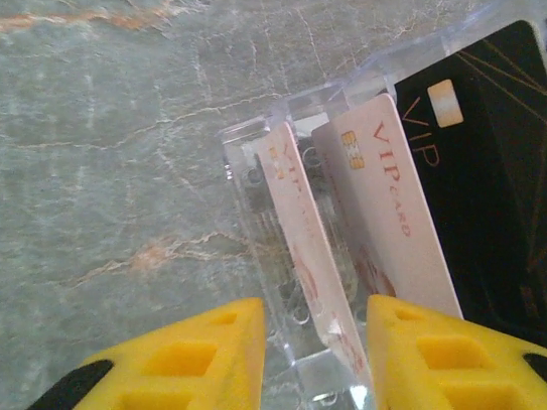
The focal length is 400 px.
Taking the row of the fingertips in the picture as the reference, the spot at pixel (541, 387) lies below it.
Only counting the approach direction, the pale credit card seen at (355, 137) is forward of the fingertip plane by 3.9 centimeters.
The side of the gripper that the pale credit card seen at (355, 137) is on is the right.
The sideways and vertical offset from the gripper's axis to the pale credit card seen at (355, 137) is 1.2 centimeters to the right and 2.9 centimeters up.
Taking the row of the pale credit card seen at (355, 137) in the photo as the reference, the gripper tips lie below it.
